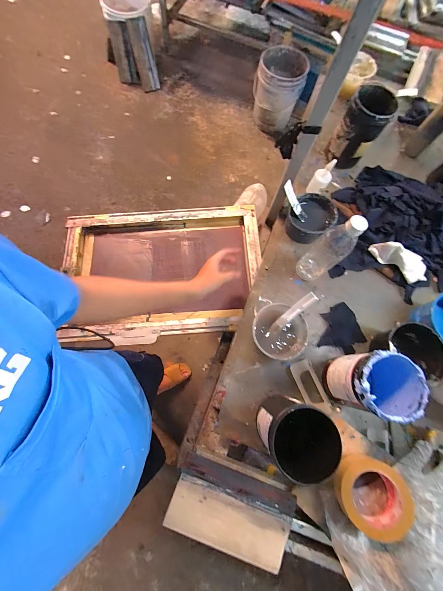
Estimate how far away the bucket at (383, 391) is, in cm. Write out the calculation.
Endpoints: (329, 363), (427, 404)
Physical size ≈ 20.8 cm
Apparent size = √((427 - 329)² + (404 - 363)²) = 106 px
Focal length ≈ 250 px
Depth = focal length · physical size / apparent size = 250 · 20.8 / 106 = 49.1 cm
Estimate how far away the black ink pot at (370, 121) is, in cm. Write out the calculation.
Endpoints: (394, 93), (336, 167)
Physical size ≈ 24.6 cm
Apparent size = √((394 - 336)² + (167 - 93)²) = 94 px
Depth = focal length · physical size / apparent size = 250 · 24.6 / 94 = 65.4 cm
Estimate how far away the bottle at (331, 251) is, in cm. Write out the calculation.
Endpoints: (298, 276), (366, 219)
Physical size ≈ 18.9 cm
Apparent size = √((366 - 298)² + (276 - 219)²) = 89 px
Depth = focal length · physical size / apparent size = 250 · 18.9 / 89 = 53.1 cm
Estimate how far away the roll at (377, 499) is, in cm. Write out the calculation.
Endpoints: (374, 458), (374, 541)
Physical size ≈ 14.5 cm
Apparent size = 541 - 458 = 83 px
Depth = focal length · physical size / apparent size = 250 · 14.5 / 83 = 43.7 cm
